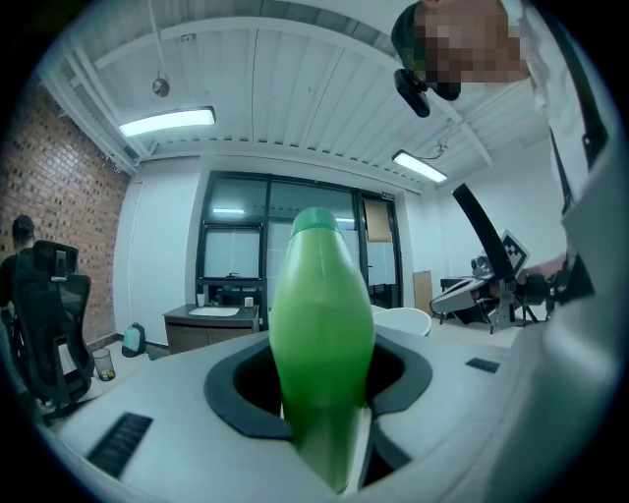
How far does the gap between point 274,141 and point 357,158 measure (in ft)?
4.36

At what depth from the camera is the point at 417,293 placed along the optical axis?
7.773ft

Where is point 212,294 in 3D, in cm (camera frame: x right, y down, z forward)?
(-141.3, 62.7, 175.2)

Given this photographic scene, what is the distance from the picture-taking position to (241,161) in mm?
1827

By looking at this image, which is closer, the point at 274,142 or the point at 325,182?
the point at 274,142

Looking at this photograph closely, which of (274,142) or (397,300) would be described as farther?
(397,300)

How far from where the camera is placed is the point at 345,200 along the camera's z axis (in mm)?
2631

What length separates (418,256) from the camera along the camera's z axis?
2.50 meters

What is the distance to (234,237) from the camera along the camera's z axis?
192.2cm

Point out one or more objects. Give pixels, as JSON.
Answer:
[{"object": "bottle", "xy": [320, 324]}]

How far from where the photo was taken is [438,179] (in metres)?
1.84

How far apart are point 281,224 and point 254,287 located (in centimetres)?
99.4

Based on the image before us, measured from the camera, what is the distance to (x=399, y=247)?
2733 millimetres

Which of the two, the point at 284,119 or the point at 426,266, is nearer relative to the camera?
the point at 284,119

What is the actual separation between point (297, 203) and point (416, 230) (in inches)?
90.85

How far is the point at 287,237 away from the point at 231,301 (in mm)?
1211

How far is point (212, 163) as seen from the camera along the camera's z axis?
5.754ft

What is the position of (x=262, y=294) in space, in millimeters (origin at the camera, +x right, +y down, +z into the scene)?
(-724, 625, 1917)
